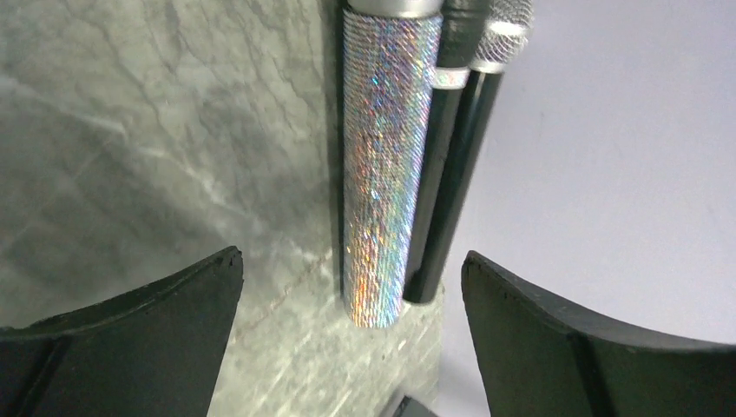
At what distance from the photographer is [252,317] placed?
7.63 inches

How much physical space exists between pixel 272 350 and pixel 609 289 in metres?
0.273

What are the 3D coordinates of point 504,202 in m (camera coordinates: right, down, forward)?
(0.118, -0.007, 0.321)

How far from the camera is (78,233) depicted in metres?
0.113

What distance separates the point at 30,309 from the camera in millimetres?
111

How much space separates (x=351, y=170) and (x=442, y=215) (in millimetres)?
98

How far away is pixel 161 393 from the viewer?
0.293ft

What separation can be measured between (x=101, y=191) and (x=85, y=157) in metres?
0.012

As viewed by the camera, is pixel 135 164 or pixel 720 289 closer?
pixel 135 164

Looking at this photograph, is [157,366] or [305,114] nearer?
[157,366]

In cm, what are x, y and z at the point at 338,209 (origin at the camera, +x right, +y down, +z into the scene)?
(-1.7, -0.1, 21.7)

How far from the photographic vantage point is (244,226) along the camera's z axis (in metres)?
0.165

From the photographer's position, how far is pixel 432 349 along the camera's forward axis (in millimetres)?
531

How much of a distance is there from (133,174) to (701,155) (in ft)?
0.928

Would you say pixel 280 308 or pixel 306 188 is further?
pixel 280 308

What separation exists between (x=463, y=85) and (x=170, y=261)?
0.175 meters

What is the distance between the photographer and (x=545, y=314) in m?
0.084

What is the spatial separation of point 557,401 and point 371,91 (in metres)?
0.126

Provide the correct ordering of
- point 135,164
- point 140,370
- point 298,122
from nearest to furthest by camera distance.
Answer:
point 140,370 < point 135,164 < point 298,122

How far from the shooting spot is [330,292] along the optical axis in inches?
9.70

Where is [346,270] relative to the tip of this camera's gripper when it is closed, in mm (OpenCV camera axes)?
(-6, 19, 82)

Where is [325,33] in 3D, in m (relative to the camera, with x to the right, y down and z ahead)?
(-0.018, -0.076, 0.159)

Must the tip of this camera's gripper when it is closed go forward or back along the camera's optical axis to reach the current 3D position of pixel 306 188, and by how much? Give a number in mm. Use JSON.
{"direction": "forward", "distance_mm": 39}

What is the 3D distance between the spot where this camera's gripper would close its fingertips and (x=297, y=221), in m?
0.054

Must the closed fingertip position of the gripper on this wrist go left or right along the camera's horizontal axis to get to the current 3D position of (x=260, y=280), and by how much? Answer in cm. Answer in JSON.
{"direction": "left", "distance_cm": 4.7}

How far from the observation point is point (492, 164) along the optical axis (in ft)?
0.999

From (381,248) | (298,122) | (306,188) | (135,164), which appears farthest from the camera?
(381,248)
